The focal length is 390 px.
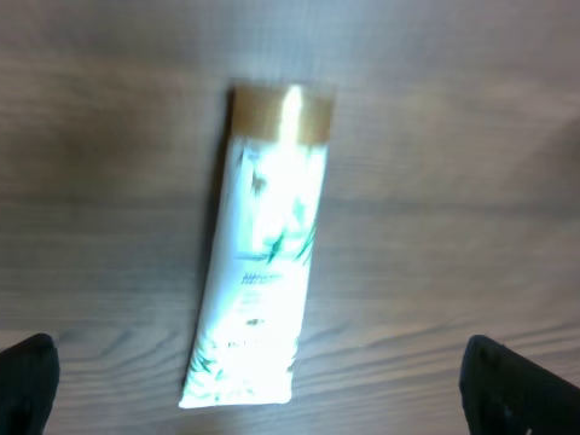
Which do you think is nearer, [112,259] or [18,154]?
[18,154]

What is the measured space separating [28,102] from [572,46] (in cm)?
29.5

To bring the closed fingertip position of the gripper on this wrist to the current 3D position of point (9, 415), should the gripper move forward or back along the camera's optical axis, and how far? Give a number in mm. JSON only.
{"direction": "back", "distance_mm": 21}

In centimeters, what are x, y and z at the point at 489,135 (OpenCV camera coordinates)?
(11.7, -4.8, 24.1)

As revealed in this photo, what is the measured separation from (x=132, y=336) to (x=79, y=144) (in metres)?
0.121

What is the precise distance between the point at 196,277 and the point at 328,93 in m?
0.130

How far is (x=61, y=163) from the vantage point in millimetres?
198

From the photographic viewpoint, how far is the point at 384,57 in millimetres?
214

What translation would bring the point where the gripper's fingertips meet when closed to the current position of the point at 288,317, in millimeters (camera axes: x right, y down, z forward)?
(8, 22, 128)

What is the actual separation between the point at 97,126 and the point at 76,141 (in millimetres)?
14

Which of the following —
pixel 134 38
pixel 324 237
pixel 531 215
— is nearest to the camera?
pixel 134 38

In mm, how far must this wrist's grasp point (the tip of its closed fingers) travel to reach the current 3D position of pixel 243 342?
131

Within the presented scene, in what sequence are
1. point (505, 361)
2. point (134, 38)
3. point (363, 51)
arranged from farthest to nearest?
point (363, 51)
point (134, 38)
point (505, 361)

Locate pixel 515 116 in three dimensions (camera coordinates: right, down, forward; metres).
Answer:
(0.131, -0.059, 0.240)

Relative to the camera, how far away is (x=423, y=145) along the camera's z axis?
23.5cm

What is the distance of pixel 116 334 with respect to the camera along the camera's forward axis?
235 mm

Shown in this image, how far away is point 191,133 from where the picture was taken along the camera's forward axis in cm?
20.6

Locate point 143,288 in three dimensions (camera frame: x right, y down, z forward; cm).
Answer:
(-8.9, 4.3, 22.9)

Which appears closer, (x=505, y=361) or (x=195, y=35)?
(x=505, y=361)

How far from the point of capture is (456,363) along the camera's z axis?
0.294 m

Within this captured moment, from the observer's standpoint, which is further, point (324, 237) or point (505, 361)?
point (324, 237)

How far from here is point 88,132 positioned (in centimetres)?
19.6

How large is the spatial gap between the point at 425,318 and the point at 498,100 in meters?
0.144

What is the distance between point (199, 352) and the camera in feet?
0.728

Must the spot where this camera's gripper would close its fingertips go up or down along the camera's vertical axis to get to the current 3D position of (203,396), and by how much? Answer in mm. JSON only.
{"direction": "down", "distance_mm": 77}

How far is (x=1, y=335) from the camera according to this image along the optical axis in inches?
8.70

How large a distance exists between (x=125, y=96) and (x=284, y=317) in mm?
146
